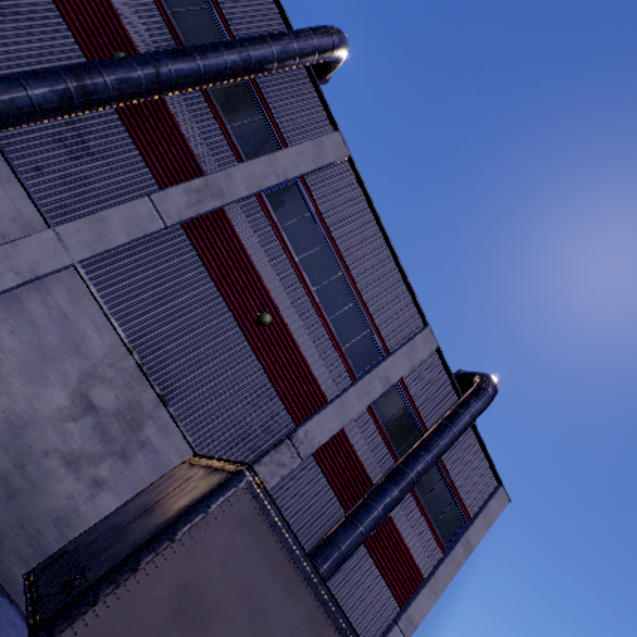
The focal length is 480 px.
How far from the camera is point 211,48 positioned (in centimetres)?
1354

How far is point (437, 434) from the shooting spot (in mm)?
16207

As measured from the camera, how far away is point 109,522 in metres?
7.34

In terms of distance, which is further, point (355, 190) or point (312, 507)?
point (355, 190)

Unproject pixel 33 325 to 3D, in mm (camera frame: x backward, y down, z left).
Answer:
(-12055, 236, 6671)

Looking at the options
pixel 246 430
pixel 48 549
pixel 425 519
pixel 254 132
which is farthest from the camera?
pixel 425 519

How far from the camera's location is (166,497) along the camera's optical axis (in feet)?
23.2

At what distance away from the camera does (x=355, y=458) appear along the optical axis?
642 inches

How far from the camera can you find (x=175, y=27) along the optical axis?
15.1 meters

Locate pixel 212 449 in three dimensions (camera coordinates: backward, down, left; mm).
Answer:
(-13779, 3798, 2963)

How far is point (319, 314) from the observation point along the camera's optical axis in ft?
53.7

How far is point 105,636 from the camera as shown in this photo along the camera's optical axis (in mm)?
5309

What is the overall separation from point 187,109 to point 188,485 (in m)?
11.8

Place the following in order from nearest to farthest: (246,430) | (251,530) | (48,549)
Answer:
(251,530)
(48,549)
(246,430)

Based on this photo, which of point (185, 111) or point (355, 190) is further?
point (355, 190)

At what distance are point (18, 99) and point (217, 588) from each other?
34.7 ft

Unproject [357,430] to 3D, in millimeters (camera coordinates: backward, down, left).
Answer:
(-16515, 3980, -1424)

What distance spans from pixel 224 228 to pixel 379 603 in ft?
44.7

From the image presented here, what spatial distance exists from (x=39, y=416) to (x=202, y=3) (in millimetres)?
13041

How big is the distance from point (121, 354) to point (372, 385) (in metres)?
8.18

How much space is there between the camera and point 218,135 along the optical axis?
15.4m

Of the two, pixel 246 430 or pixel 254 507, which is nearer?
pixel 254 507

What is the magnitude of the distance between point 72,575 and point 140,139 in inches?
457
